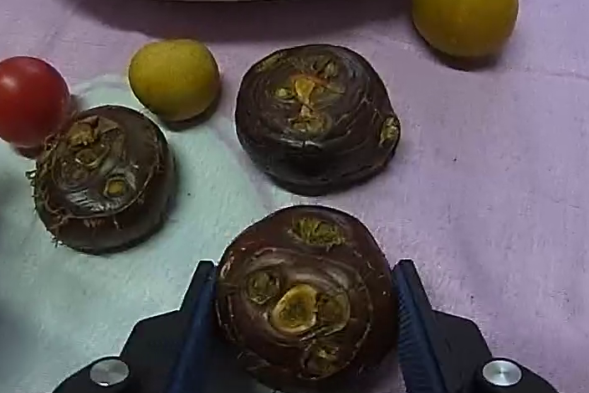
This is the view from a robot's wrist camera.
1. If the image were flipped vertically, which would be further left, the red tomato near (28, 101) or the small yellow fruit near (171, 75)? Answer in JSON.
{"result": "the red tomato"}
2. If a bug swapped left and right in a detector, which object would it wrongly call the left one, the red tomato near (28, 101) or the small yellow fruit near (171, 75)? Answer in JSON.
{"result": "the small yellow fruit"}
